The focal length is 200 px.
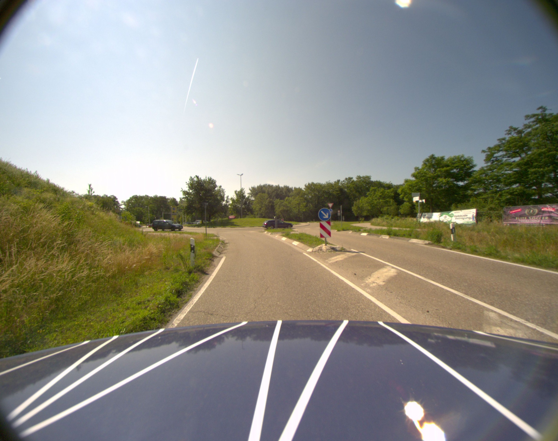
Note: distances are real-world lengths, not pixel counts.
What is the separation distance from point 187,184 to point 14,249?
35357 mm

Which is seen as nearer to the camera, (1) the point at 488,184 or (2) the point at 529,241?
(2) the point at 529,241

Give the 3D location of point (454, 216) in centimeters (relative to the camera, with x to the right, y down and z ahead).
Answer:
(1780, -68, 1994)

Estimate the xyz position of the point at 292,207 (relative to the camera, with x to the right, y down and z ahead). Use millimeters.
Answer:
(4639, -5554, 70931)

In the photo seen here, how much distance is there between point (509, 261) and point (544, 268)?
1.15 metres

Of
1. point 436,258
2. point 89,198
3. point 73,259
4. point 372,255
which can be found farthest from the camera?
point 89,198

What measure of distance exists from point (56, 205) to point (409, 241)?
17.9 metres

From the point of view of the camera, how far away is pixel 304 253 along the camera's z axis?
30.5ft

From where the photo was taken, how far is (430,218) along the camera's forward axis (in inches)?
915

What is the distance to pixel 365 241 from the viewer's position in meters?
12.6

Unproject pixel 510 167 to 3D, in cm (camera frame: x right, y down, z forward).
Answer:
(3967, -946, 3375)

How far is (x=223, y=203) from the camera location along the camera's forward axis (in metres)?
48.0

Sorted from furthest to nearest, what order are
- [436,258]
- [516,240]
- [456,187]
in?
[456,187]
[516,240]
[436,258]

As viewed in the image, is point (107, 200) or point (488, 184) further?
point (488, 184)

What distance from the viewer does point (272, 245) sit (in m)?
12.6

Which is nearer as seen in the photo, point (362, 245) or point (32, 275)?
point (32, 275)

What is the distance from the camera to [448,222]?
20419 millimetres

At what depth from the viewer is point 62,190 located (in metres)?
11.0

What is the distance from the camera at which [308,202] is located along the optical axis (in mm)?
67451

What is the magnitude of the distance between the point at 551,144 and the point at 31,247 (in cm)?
5912

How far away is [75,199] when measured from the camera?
10958 mm

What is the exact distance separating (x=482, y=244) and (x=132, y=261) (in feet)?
50.5

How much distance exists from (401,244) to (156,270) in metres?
11.9
